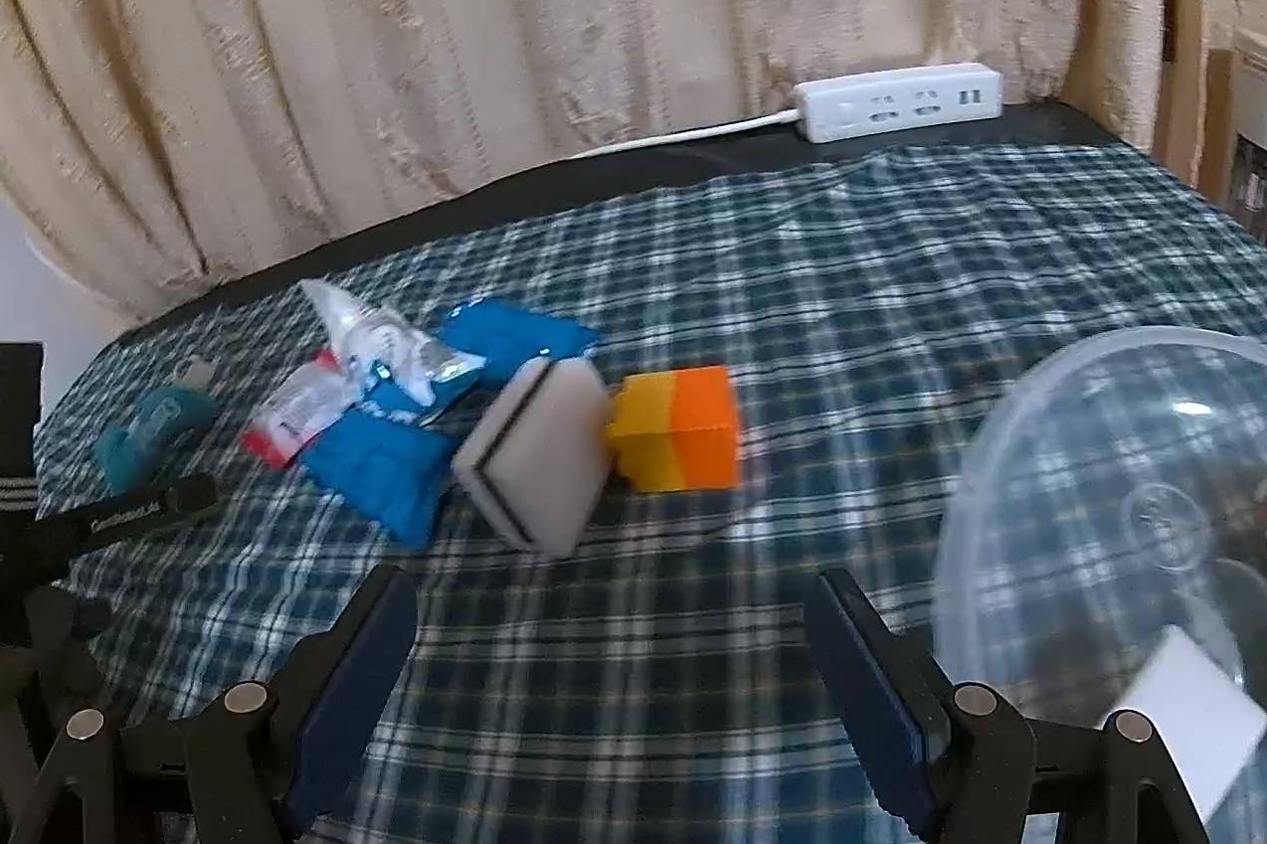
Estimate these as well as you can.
Q: Please work out how wide the yellow-and-orange toy brick is.
A: 0.044 m
Q: Between the white power strip at (962, 90) and the yellow-and-orange toy brick, what's closest to the camera?
A: The yellow-and-orange toy brick
Q: How distant is the yellow-and-orange toy brick at (674, 422) from the white power strip at (962, 90)?
A: 0.417 m
